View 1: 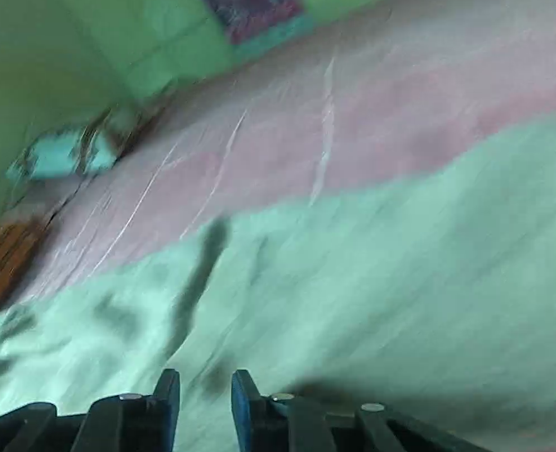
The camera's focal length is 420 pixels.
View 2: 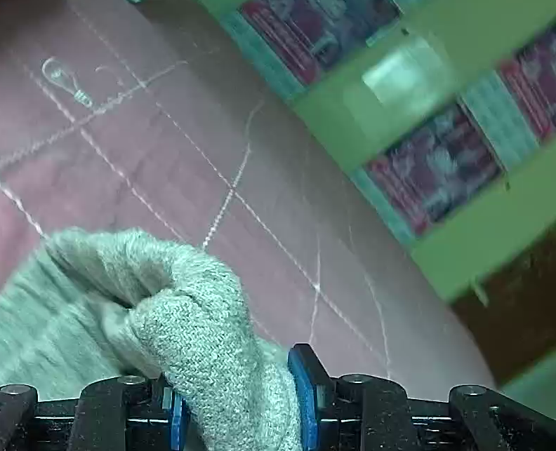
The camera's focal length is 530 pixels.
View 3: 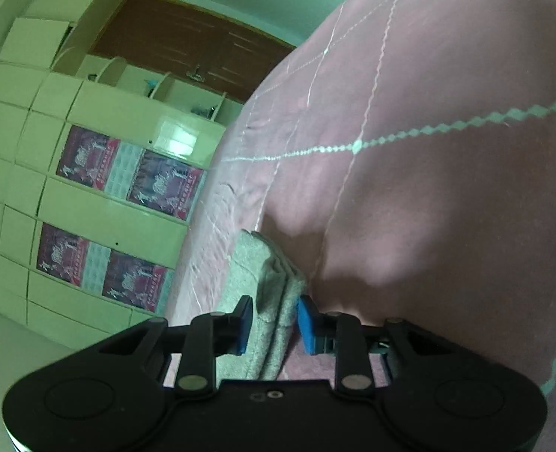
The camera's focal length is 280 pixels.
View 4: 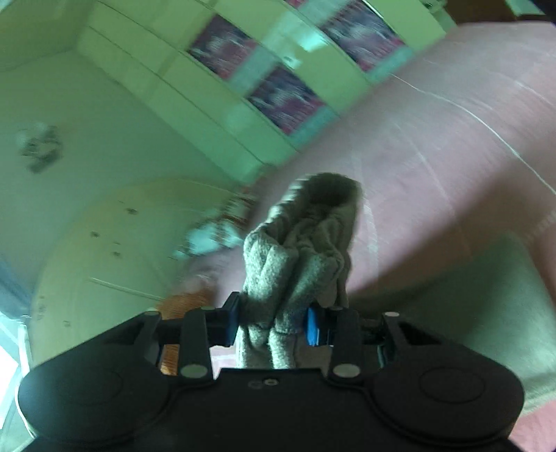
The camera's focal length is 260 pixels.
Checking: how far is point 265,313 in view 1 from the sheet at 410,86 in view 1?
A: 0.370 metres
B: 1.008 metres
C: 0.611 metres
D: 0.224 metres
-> A
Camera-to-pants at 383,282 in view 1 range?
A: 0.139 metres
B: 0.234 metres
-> B
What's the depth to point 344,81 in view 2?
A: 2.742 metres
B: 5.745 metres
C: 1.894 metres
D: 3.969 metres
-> C
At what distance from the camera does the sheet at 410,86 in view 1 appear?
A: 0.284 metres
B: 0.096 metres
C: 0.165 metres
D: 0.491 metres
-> D
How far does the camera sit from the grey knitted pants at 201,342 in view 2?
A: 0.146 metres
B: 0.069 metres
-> A
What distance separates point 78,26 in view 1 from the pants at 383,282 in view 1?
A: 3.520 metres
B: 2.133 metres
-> B
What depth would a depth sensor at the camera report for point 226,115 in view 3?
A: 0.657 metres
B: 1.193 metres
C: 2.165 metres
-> C
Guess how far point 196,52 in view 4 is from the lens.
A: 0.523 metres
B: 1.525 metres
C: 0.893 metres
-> B
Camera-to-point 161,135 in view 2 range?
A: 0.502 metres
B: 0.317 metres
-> A
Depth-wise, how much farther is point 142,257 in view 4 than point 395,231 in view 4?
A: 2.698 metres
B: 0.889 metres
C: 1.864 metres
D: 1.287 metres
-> B
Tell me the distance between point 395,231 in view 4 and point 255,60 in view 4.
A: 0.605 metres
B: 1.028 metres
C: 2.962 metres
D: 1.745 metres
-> D
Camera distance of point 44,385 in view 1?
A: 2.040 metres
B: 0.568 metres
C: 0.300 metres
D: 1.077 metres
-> C
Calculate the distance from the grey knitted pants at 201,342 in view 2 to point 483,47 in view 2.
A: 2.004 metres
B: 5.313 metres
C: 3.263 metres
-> A
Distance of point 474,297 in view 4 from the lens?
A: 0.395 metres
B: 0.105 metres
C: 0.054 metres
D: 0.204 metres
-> D
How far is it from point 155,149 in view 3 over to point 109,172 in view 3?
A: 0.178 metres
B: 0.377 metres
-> B
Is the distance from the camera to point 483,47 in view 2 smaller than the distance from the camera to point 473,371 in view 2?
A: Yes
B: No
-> B
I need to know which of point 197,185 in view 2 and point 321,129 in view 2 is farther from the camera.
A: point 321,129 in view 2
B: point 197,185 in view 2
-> A
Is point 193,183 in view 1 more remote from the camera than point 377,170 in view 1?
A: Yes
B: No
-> A
